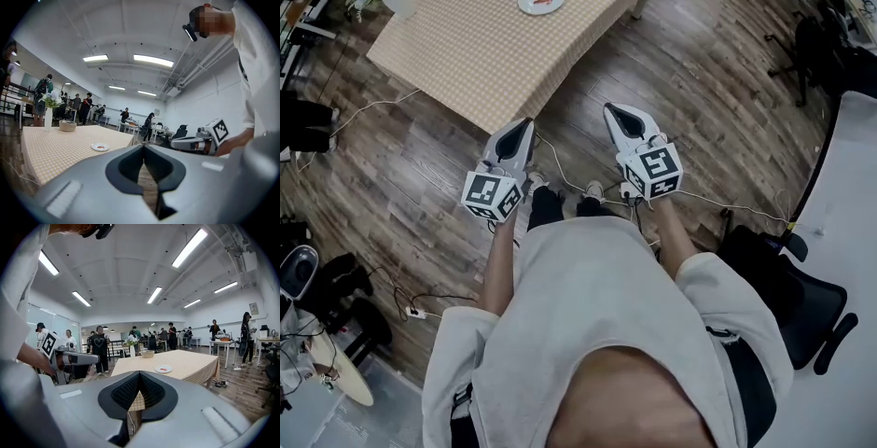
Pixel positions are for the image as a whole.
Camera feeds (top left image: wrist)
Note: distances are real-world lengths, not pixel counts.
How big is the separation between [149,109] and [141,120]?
1.149 m

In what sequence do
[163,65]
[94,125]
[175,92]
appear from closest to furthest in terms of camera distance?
[94,125], [163,65], [175,92]

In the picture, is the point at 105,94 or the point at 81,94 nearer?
the point at 81,94

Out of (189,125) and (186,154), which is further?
(189,125)

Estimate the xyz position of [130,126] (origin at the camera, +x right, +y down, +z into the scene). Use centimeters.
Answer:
(-44.3, 57.2, 255.5)

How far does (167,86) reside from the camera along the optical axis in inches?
123.31

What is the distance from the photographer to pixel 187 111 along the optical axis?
101.84 inches

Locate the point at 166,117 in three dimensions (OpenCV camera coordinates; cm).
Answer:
(192.0, 43.0, 477.8)

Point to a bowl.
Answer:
[67,125]

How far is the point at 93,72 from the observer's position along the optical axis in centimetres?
354.9

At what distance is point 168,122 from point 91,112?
553.9 cm

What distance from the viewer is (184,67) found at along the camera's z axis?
227.6 cm

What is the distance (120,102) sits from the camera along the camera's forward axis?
210.22 inches

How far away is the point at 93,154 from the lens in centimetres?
34.7

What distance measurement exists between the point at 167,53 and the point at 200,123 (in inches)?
108.66

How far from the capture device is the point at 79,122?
2.959 m

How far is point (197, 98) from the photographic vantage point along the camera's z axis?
2.018m

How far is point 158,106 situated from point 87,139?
5326mm
